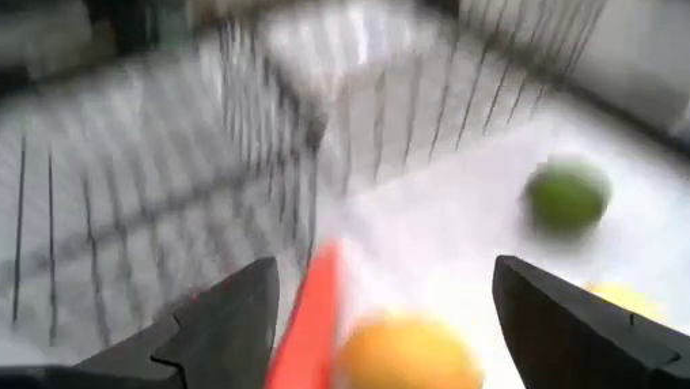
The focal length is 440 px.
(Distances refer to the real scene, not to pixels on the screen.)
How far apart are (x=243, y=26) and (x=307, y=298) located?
0.51 meters

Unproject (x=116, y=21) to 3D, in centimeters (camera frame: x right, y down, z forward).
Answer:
(-30.6, -23.1, 58.8)

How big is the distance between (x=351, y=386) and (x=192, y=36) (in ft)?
1.95

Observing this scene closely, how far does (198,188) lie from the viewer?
41.8 cm

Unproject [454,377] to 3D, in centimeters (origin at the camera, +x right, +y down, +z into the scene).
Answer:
(5.6, 9.3, 22.2)

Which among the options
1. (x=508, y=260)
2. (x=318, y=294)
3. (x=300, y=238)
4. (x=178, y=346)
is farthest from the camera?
(x=300, y=238)

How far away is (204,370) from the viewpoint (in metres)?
0.07

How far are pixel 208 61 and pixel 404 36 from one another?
26.4cm

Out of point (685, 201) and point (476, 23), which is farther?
point (476, 23)

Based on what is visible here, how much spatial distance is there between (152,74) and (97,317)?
1.236 feet

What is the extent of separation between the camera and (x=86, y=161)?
0.48 metres

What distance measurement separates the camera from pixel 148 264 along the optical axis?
14.25 inches

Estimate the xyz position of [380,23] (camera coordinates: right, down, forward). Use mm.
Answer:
(49, -232, 605)

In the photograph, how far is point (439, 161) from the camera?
0.40 m

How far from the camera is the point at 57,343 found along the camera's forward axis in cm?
32.0

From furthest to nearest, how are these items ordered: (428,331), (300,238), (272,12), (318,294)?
(272,12) → (300,238) → (318,294) → (428,331)

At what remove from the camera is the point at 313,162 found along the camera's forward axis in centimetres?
42.2

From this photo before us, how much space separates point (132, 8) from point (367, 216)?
0.46m

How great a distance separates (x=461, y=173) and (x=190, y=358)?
1.143ft

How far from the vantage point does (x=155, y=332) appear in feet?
0.22

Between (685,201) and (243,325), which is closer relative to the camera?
(243,325)

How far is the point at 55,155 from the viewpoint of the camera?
49.2cm

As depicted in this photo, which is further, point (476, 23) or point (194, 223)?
point (476, 23)
